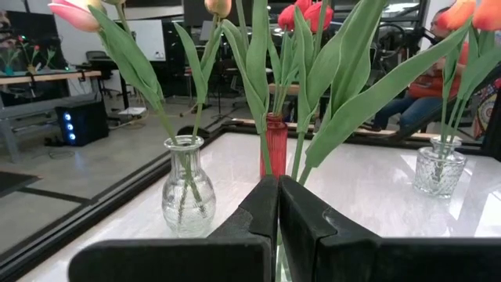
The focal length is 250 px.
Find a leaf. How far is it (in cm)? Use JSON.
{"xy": [190, 49], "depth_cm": 31.3}
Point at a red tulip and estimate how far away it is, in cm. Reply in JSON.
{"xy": [311, 14], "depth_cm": 40.7}
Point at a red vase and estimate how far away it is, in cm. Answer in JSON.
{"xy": [277, 130], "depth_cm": 47.6}
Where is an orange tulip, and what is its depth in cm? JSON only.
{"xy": [488, 14], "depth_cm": 30.9}
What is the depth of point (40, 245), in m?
0.32
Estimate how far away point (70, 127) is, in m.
2.98
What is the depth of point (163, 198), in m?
0.34
